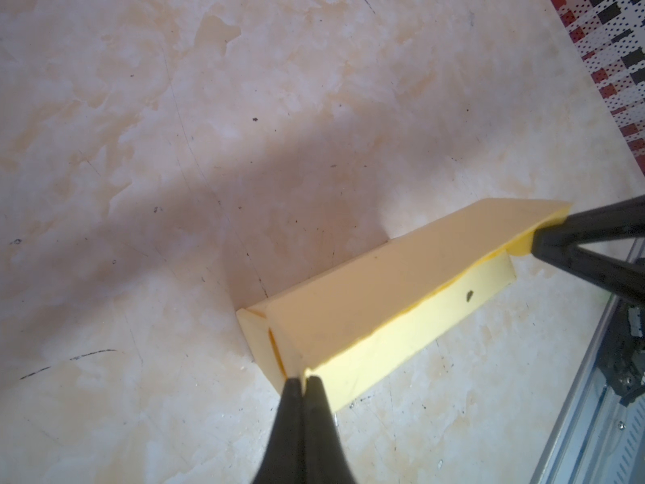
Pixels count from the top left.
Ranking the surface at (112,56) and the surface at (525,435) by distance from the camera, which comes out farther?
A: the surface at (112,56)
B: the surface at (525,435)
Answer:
B: the surface at (525,435)
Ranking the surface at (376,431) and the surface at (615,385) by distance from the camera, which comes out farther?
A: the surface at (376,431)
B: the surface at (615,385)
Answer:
B: the surface at (615,385)
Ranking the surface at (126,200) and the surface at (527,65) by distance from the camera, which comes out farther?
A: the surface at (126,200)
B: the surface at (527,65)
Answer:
B: the surface at (527,65)
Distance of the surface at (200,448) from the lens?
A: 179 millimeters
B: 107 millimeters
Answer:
A: 179 millimeters
